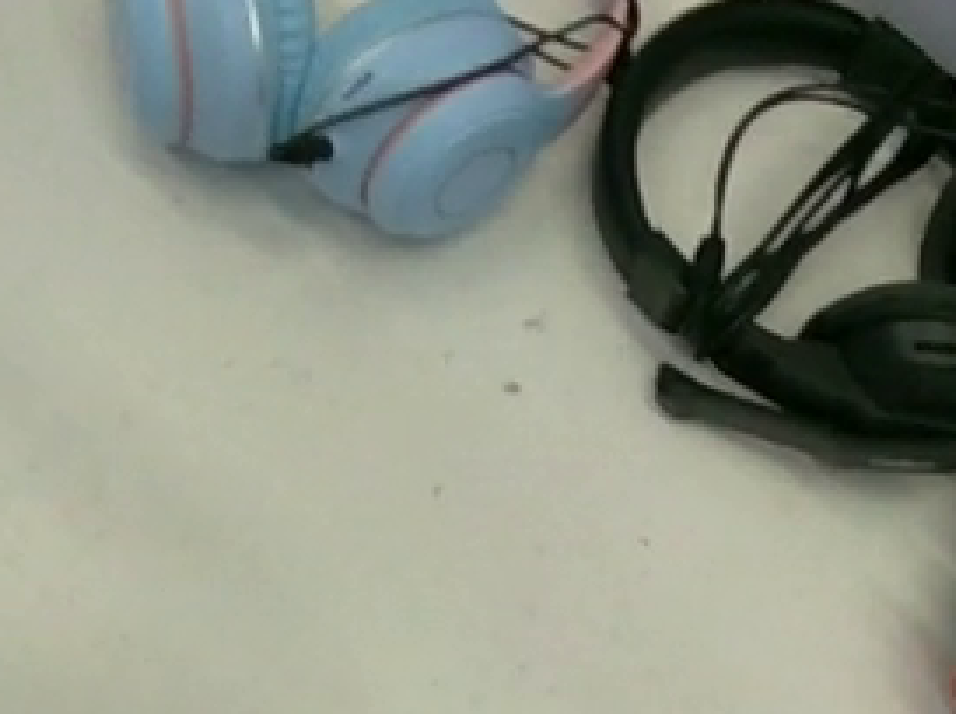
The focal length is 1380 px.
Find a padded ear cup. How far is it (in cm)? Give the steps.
Position in the image: (425, 166)
Edges: (364, 4), (474, 223)
Span in the image = √((474 - 364)² + (223 - 4)²) = 245 px
True span ≈ 7.8 cm
Distance from the camera = focal length × true span / span in the image = 1380 × 7.8 / 245 = 43.9 cm
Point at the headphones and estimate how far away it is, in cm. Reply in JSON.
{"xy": [936, 369], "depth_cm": 45.6}
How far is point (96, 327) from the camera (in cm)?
44.2
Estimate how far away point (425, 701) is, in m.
0.441
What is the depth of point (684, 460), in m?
0.491
